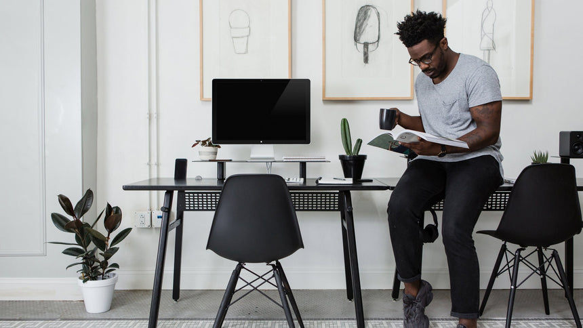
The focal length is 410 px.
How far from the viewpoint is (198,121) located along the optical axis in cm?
254

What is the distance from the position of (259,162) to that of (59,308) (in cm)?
136

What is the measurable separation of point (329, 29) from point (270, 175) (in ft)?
4.21

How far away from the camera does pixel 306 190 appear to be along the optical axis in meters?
1.92

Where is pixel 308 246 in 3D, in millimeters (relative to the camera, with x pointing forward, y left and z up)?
(2566, -109, -521)

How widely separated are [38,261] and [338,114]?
77.9 inches

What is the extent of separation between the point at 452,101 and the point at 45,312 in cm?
233

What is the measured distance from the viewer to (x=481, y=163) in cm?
174

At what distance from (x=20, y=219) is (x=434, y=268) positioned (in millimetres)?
2512

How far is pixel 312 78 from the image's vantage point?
252 cm

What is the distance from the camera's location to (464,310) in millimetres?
1640

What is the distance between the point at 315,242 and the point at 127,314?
1143 millimetres

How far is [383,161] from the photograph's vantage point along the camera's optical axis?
2.55m

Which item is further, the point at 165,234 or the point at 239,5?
the point at 239,5

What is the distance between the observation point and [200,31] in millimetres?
2480

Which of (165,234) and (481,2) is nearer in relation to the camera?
(165,234)

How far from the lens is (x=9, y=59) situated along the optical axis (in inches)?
91.7

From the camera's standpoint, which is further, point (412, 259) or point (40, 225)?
point (40, 225)

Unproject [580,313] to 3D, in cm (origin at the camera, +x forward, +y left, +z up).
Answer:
(214, -153, -79)

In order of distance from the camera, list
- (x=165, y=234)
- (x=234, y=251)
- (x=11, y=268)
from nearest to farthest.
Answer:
(x=234, y=251), (x=165, y=234), (x=11, y=268)

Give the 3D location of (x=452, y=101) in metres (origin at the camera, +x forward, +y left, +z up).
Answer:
(1.83, -0.73, 0.28)

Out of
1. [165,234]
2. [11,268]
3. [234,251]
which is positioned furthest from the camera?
[11,268]

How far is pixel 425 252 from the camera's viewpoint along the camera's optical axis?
258 cm
